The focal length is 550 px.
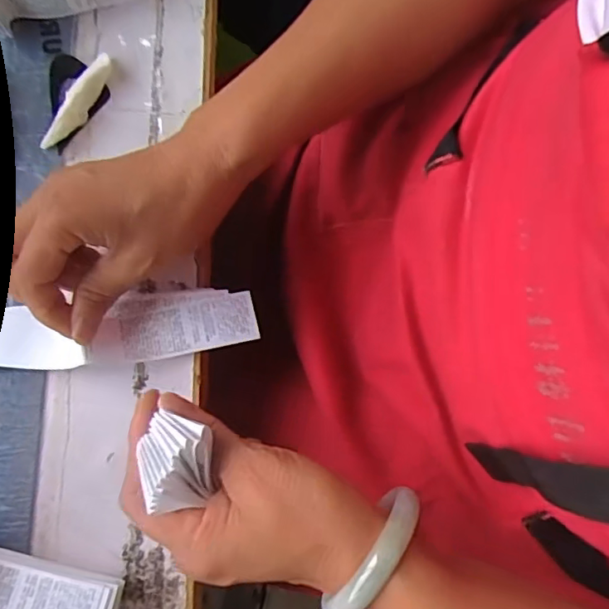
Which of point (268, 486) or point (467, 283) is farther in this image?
point (467, 283)

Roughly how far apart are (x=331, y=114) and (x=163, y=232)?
0.119 m

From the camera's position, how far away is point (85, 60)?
14.55 inches

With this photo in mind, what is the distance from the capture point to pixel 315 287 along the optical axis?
1.286 ft

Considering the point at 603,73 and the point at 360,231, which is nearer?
the point at 603,73

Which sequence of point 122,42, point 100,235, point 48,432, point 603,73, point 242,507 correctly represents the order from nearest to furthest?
1. point 603,73
2. point 242,507
3. point 100,235
4. point 48,432
5. point 122,42

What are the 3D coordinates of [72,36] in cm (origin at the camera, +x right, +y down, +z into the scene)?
(-15.9, -18.4, 37.4)

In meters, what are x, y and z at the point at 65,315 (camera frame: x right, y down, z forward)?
(-0.128, 0.006, 0.292)

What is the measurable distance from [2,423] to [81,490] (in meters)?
0.061

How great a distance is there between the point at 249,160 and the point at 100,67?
15.2cm

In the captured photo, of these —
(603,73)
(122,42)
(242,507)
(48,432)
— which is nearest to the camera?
(603,73)

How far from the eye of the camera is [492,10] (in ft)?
1.035

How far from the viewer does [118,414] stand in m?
0.324

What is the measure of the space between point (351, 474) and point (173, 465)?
0.453 feet

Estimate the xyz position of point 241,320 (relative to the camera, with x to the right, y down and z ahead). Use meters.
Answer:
(-0.038, 0.010, 0.331)

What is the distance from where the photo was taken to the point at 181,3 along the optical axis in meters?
0.382

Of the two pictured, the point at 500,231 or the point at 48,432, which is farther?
the point at 48,432

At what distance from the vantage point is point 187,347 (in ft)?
1.055

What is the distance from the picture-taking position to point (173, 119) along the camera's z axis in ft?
1.187

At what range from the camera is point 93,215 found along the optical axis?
0.260m

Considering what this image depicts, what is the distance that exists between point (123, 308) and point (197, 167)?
10.2cm

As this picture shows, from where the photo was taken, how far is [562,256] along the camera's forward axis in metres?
0.227

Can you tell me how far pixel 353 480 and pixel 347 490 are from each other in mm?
85
